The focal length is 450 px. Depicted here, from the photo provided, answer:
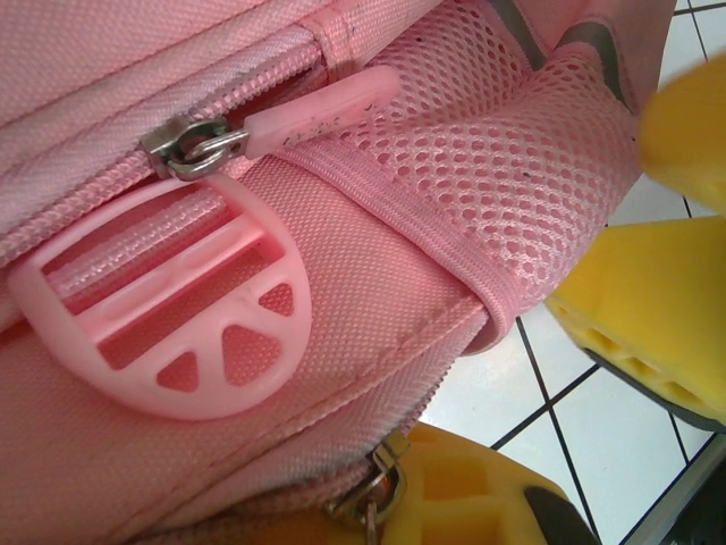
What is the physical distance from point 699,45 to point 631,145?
404 mm

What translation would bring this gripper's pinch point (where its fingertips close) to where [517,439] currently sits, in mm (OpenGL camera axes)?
(81, -52, -140)

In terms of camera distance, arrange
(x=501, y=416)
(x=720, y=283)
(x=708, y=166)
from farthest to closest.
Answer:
(x=501, y=416) > (x=720, y=283) > (x=708, y=166)

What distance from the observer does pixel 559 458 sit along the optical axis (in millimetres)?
247

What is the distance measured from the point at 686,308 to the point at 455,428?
0.416ft

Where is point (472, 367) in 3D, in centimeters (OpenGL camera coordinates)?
(5.6, -4.6, -22.6)

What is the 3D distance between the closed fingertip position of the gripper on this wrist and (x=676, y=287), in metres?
0.091

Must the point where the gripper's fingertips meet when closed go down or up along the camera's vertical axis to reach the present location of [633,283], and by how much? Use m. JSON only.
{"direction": "up", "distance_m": 0.032}

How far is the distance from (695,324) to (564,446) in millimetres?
161

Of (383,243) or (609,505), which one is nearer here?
(383,243)

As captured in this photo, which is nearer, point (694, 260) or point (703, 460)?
point (694, 260)

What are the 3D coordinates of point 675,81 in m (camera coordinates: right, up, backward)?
(0.046, 0.028, -0.065)

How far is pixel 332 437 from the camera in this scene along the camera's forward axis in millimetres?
62

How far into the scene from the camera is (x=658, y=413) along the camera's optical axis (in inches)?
11.50

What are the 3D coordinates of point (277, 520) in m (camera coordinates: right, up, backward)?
(-0.011, -0.032, -0.059)

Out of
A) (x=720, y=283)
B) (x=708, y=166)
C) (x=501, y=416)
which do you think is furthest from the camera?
(x=501, y=416)

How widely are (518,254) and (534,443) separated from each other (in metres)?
0.200

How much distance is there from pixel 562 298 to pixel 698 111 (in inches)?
2.71

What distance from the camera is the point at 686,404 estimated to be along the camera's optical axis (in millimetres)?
120

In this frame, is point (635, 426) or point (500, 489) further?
point (635, 426)

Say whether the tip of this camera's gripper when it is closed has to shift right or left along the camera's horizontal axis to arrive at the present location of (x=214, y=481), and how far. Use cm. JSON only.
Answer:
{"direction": "left", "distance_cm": 2.1}

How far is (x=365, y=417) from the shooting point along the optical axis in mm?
64

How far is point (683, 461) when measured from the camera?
29.9cm

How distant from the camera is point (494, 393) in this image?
0.755 feet

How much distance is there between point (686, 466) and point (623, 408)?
0.081 meters

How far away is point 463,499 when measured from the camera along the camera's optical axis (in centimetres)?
6.3

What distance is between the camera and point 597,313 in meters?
0.120
